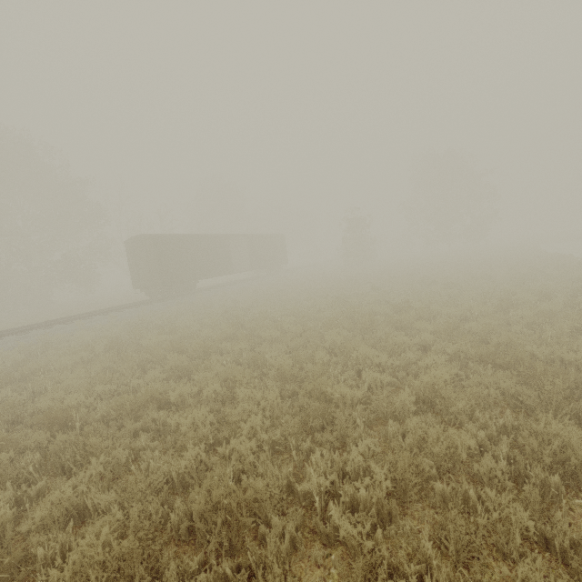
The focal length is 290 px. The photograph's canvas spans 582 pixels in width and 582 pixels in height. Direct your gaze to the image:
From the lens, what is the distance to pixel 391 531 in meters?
3.07

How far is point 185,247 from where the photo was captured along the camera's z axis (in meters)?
22.8

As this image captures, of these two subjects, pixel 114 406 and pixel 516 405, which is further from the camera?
pixel 114 406

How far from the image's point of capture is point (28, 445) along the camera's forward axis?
16.9ft

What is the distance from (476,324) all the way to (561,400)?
4.01 metres

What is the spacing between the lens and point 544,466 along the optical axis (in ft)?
10.9

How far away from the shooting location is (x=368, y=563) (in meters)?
2.65

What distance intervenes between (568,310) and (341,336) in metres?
7.23

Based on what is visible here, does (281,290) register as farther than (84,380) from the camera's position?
Yes

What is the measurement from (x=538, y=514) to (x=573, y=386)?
2.83 m

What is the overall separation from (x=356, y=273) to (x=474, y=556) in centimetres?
2562

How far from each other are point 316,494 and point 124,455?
3.14 m

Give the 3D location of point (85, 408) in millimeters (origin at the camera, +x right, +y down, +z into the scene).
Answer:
(-4732, 2717, 6715)

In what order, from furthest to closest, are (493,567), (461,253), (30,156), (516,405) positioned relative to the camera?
1. (461,253)
2. (30,156)
3. (516,405)
4. (493,567)

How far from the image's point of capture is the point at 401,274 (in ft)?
71.3

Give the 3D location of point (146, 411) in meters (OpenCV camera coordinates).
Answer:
(-2.86, 2.39, 5.77)

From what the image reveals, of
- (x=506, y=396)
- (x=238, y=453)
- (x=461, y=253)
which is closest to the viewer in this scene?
(x=238, y=453)

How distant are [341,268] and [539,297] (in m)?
22.9

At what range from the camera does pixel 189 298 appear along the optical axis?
899 inches

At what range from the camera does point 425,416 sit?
15.3ft

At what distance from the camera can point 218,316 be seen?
1433cm

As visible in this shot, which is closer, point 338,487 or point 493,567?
point 493,567
